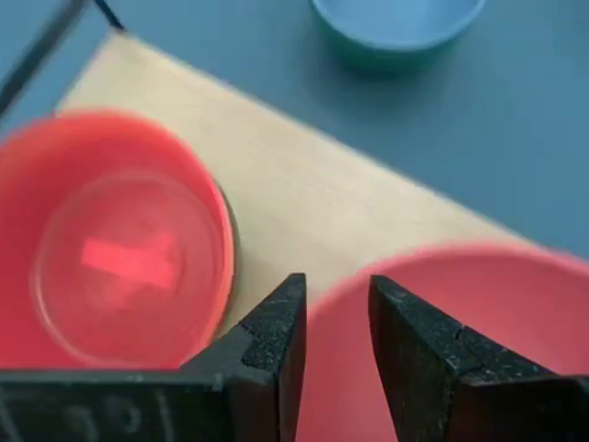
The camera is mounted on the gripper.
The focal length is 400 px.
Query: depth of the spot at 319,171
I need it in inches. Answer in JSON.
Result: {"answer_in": 8.1}
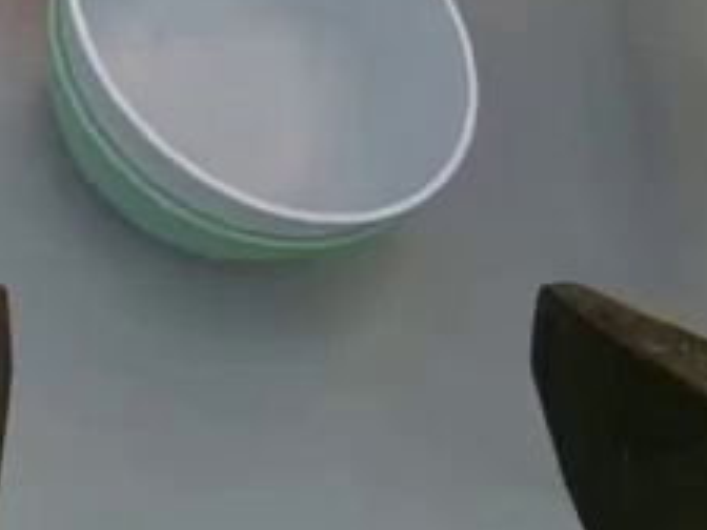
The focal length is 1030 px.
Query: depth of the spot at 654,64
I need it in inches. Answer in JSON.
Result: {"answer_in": 22.7}
